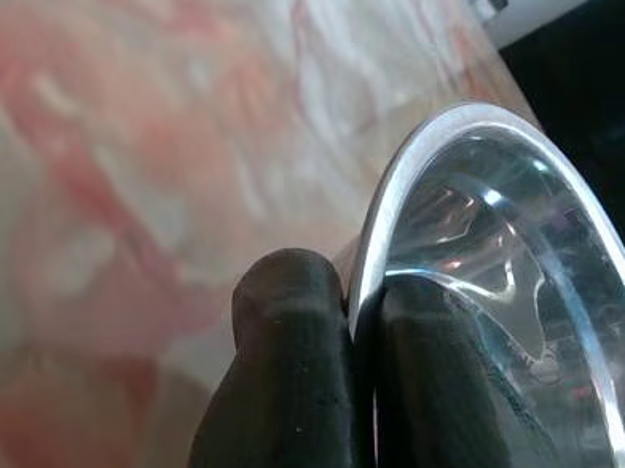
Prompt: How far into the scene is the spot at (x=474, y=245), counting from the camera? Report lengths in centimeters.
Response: It's roughly 17.2 centimeters from the lens.

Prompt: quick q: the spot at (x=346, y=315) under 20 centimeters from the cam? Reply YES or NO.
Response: YES.

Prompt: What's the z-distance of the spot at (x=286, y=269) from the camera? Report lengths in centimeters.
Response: It's roughly 9.4 centimeters from the lens.

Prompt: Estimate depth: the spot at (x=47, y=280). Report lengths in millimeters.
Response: 139 millimeters, roughly.

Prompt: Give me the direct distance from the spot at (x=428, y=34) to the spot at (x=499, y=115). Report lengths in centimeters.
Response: Somewhere around 44.3 centimeters.

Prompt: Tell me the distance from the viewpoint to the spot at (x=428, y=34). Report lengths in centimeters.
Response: I'd estimate 55.8 centimeters.

